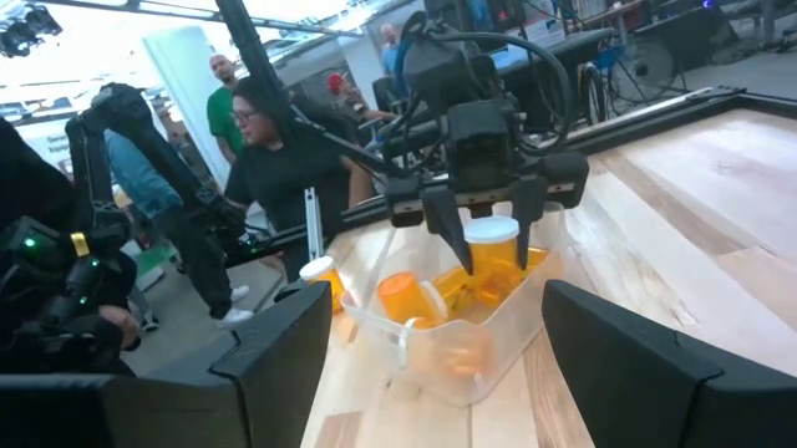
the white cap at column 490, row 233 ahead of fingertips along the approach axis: 8.3 inches
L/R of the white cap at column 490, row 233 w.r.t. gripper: right
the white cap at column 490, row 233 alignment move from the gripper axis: 2.4 inches to the right, then 2.5 inches down
